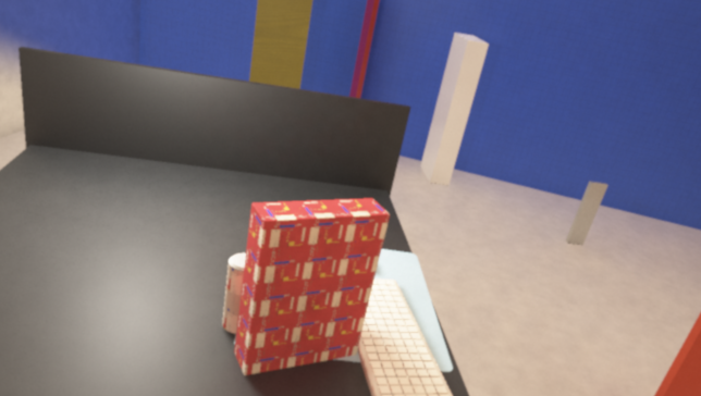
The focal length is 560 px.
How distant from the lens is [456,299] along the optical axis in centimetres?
268.6

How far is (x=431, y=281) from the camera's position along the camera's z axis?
2801 millimetres

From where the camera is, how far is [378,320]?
1027 millimetres

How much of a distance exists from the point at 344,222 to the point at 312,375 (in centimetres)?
26.4

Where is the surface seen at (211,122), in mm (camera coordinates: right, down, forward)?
(-374, -203, 1517)

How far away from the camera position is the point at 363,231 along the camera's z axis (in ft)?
2.740

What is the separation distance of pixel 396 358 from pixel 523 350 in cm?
165.7

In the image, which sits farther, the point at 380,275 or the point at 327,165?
the point at 327,165

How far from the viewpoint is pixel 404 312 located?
1.065 meters

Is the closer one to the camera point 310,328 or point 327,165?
point 310,328

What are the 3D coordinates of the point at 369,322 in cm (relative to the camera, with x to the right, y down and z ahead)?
(3.5, 22.7, 101.6)

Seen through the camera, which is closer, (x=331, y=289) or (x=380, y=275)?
(x=331, y=289)

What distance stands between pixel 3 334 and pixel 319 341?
1.586 ft

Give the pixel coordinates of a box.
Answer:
[307,281]

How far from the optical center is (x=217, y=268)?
3.666 ft

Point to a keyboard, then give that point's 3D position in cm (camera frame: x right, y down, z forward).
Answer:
(408,381), at (9.3, 29.3, 89.1)

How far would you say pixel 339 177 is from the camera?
1.624 meters

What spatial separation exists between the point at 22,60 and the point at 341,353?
110.8 centimetres

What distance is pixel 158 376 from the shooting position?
2.697ft
